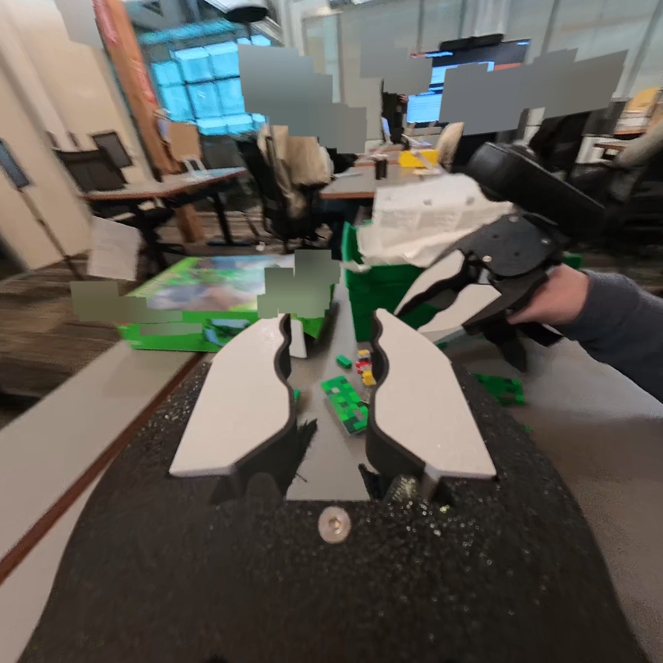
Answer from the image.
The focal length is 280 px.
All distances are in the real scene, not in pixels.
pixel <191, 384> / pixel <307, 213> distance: 2.09 metres
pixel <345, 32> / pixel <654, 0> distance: 4.45 metres
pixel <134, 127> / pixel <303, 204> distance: 3.87 metres
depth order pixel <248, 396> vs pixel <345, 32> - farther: Pixel <345, 32>
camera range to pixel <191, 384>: 0.08 metres
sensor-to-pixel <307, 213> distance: 1.98 metres
